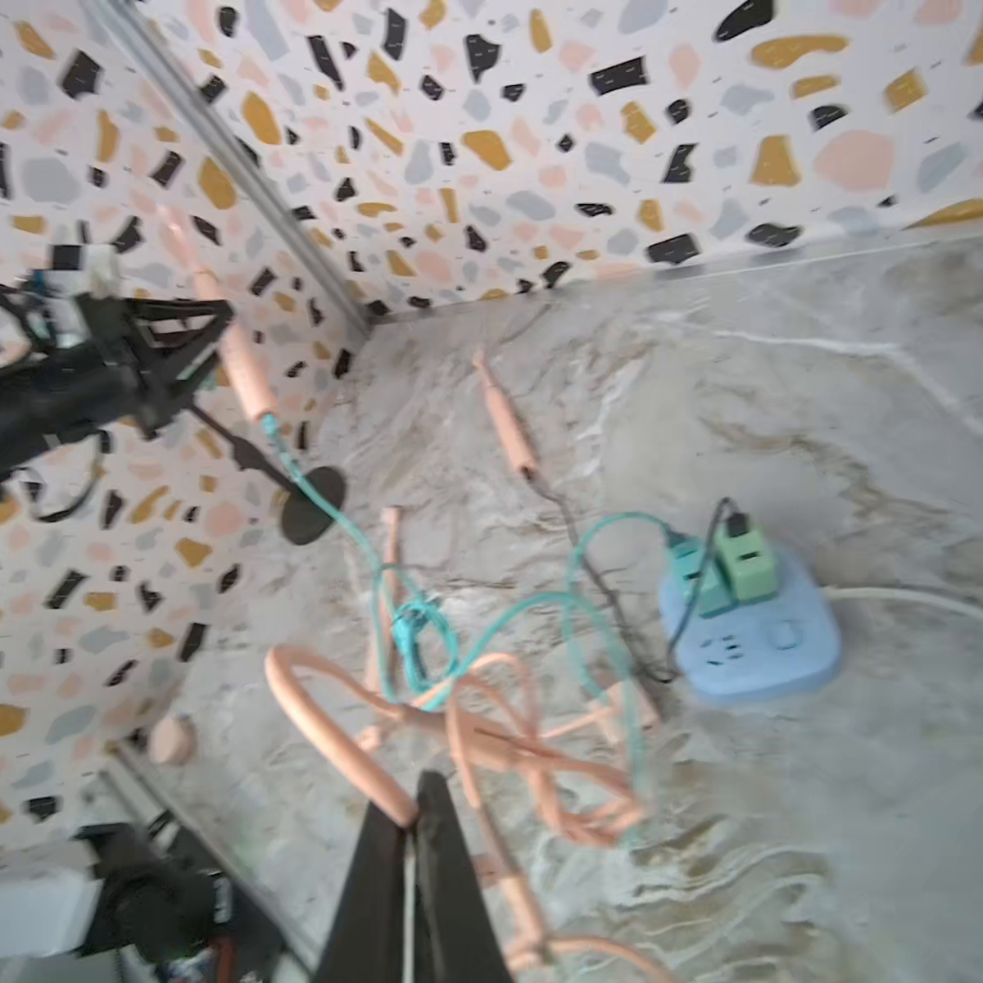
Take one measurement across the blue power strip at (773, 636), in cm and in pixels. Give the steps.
Actual size ≈ 10.2 cm
Opposite edges: (700, 697), (823, 595)
Size in the image = √((823 - 700)² + (697 - 595)²) = 160 px
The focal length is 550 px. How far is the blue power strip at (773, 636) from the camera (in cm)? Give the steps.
Depth = focal length · actual size / size in the image = 550 · 10.2 / 160 = 35.1 cm
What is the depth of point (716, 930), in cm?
33.3
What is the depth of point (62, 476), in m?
0.70
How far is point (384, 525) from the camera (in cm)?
68.2
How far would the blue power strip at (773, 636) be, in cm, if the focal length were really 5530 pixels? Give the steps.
Depth = focal length · actual size / size in the image = 5530 · 10.2 / 160 = 352.5 cm
